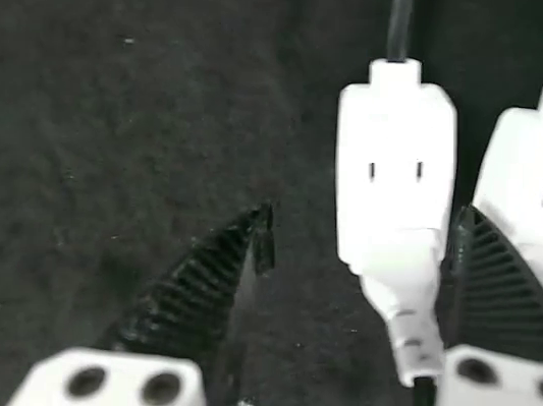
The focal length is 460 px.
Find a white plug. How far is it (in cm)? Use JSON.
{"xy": [396, 136], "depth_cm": 11.6}
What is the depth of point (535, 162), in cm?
11.9
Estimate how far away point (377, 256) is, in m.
0.12
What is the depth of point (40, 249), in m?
0.15
